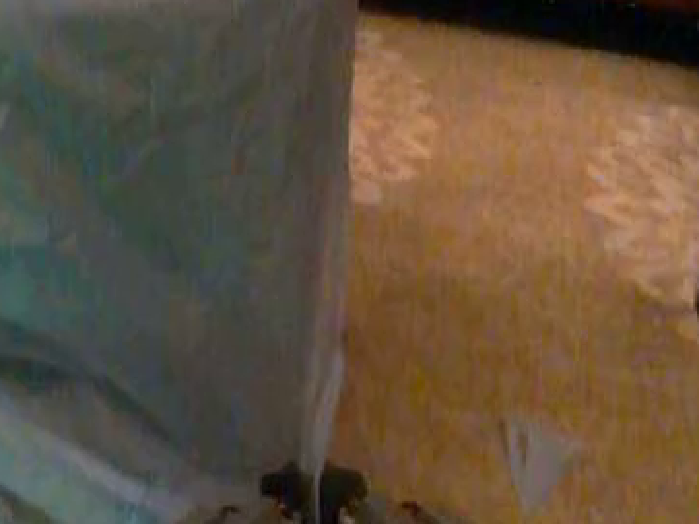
From where the picture was taken, pixel (142,90) is about 15.9 cm away.
The distance from the camera to pixel (408,348) is 48.3 cm.
Pixel (408,303) is at a depth of 51.6 cm.
Pixel (369,330) is at a depth of 49.0 cm.
Measured from the camera, the farther of pixel (387,173) and pixel (560,305) is pixel (387,173).
